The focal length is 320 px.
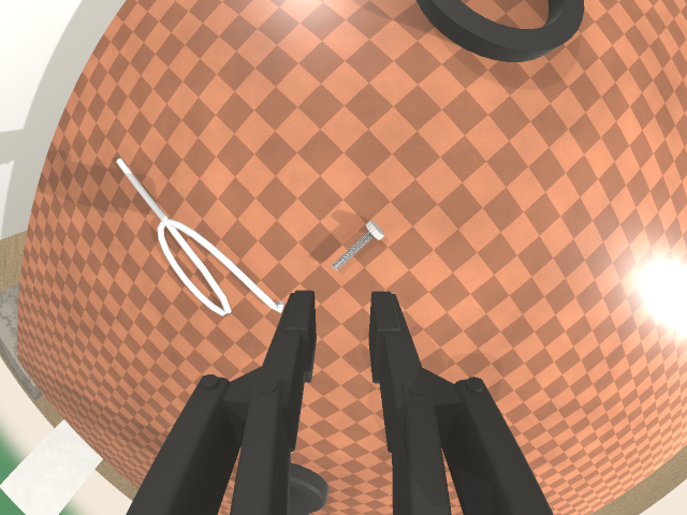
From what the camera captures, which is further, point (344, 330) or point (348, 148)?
point (344, 330)

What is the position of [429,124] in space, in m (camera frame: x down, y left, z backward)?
(-0.074, -0.048, -0.160)

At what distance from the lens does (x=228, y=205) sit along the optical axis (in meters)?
0.192

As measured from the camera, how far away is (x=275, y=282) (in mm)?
204

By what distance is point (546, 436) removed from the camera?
0.718ft

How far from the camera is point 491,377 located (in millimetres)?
205

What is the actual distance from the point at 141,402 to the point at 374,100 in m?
0.374

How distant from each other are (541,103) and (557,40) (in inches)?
1.63

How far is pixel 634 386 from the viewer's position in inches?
7.53

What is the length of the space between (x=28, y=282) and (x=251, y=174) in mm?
375

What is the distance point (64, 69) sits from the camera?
1.100ft

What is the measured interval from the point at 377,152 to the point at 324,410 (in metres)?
0.197

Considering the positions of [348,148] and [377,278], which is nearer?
[348,148]

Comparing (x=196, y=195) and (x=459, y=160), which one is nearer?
(x=459, y=160)

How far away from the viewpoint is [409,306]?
0.196m

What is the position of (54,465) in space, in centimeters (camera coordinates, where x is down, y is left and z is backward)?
(111.3, 155.0, -90.0)

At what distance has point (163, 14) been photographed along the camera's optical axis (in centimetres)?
15.3
